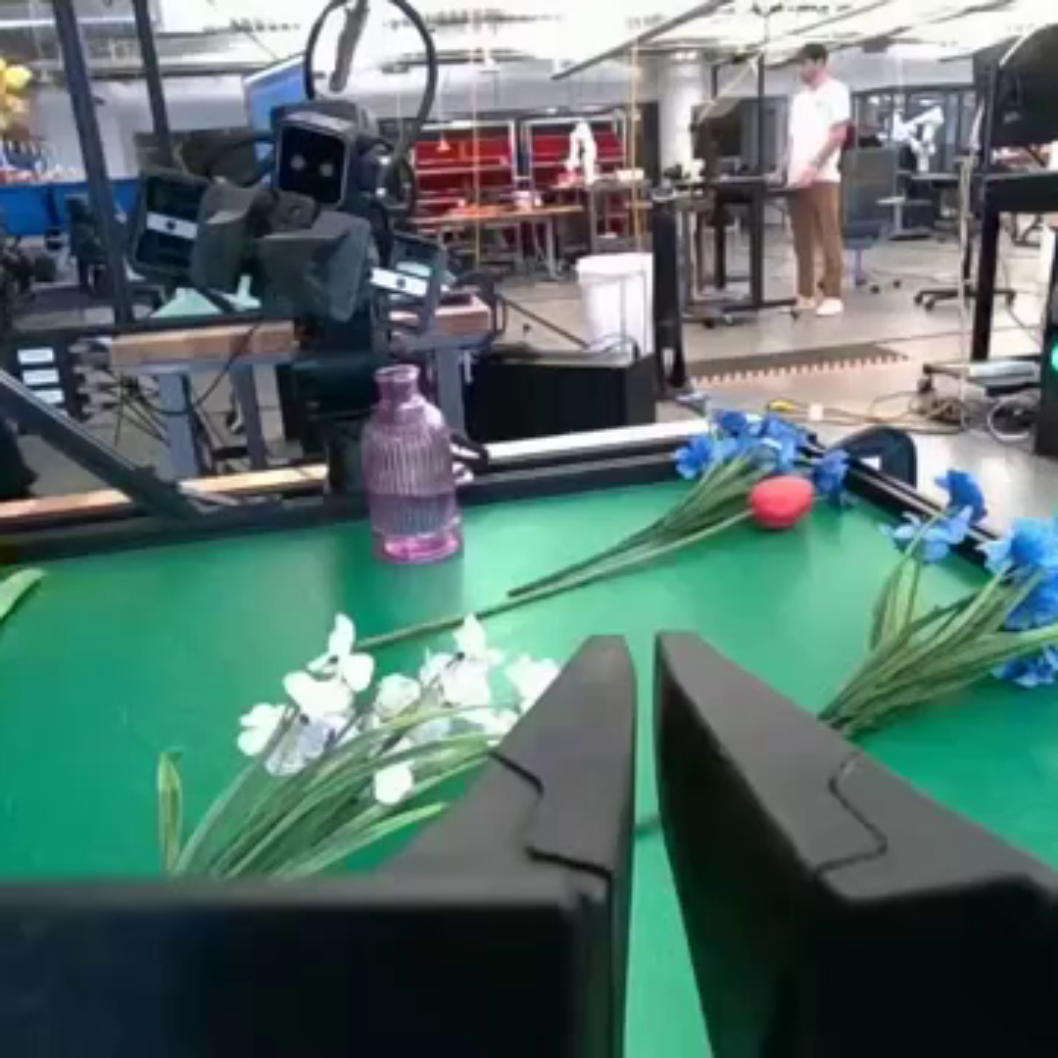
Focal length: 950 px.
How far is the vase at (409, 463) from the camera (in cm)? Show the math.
Actual size ≈ 6.0 cm
Edge pixels: (362, 470), (450, 458)
Size in the image = √((450 − 362)² + (470 − 458)²) = 89 px
Depth = focal length × actual size / size in the image = 950 × 6.0 / 89 = 64.0 cm
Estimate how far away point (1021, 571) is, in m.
0.45
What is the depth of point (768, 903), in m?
0.07
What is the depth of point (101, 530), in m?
0.72
